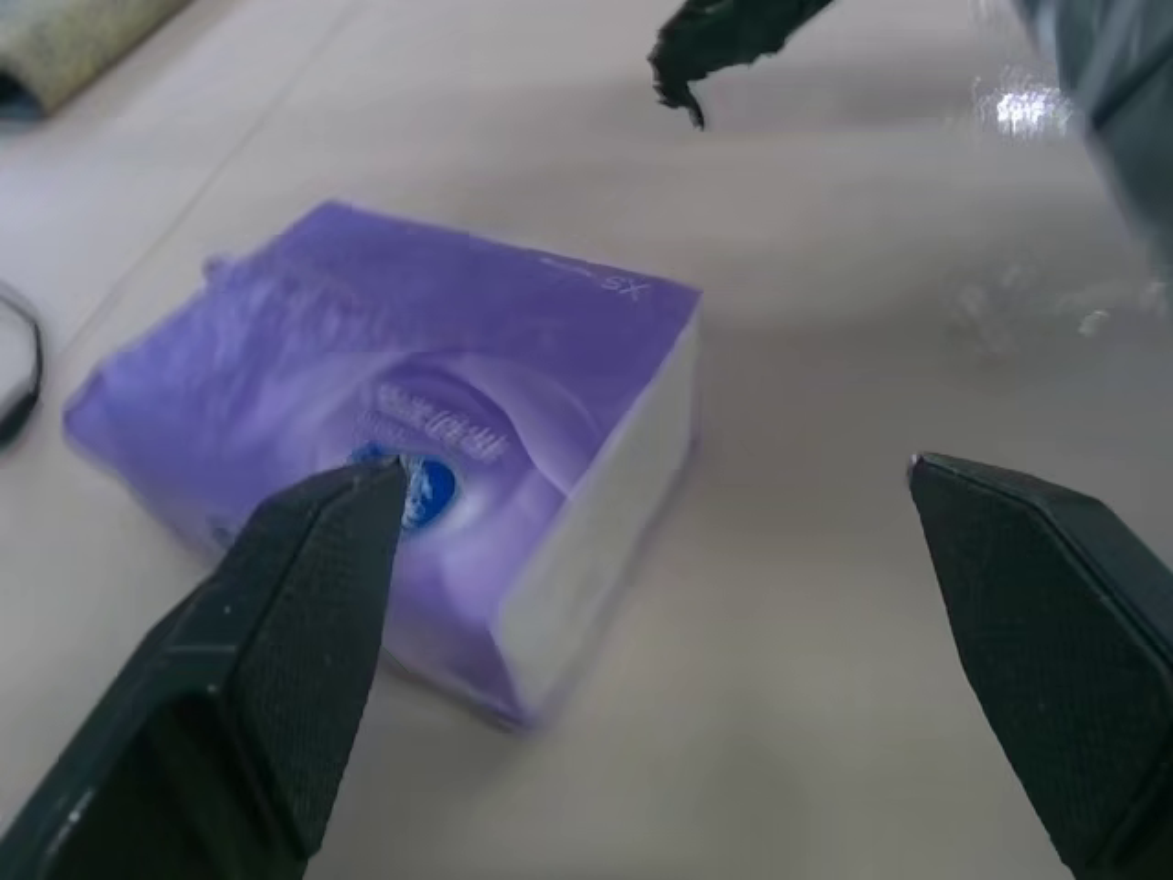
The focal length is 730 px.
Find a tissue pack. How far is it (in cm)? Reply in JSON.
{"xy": [523, 376], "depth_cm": 15.5}
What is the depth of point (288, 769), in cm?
6.5
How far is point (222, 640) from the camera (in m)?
0.06
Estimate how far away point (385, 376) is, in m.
0.16
